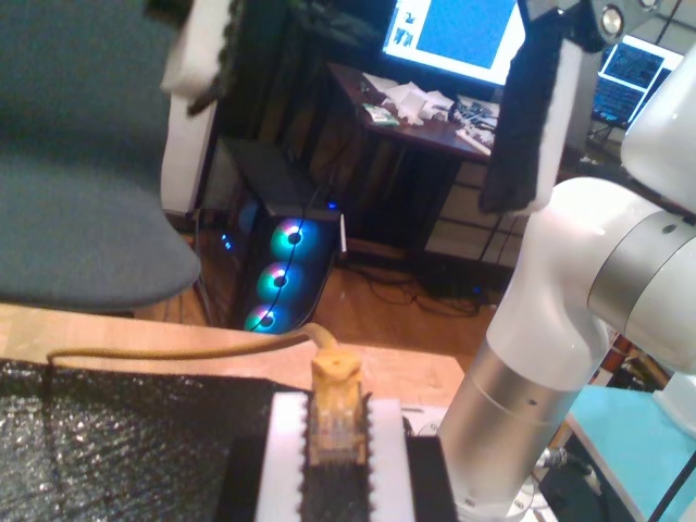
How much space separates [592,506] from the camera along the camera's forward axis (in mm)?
681

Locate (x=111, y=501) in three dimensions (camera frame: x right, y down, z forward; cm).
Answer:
(-15.1, 15.0, 42.5)

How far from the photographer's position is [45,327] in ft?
2.149

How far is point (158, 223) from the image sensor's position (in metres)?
1.395

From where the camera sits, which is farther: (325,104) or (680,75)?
(325,104)

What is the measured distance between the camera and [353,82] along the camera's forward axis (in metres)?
1.949

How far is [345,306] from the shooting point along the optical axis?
7.214ft

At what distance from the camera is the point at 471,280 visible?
2649mm

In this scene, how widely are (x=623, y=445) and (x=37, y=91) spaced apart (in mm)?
1166

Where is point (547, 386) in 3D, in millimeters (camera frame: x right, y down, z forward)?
(167, 101, 561)

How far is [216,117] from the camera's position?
2.188 metres

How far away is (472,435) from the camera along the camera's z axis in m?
0.609

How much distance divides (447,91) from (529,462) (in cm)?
176.8

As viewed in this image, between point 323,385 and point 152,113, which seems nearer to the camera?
point 323,385

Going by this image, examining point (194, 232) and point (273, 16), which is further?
point (273, 16)

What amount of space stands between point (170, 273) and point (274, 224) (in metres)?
0.397

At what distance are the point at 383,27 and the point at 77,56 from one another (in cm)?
108.8
